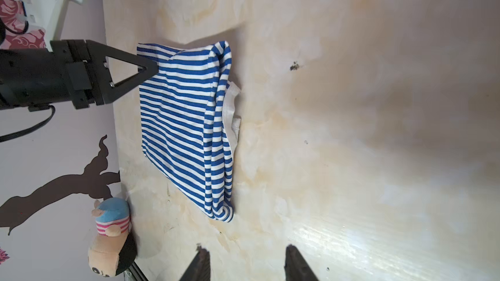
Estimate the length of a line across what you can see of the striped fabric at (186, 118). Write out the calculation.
True size: about 18.3 cm
Endpoints: (184, 50), (189, 197)
Apparent size = sqrt((189 - 184)^2 + (197 - 50)^2) = 147 px
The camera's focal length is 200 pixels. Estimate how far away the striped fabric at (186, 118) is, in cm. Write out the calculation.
Distance from the camera = focal length * true size / apparent size = 200 * 18.3 / 147 = 24.9 cm
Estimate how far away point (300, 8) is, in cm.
15.4
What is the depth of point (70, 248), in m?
0.536
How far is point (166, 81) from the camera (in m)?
0.278
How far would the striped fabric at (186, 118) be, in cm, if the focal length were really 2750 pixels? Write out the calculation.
Distance from the camera = focal length * true size / apparent size = 2750 * 18.3 / 147 = 342.3 cm
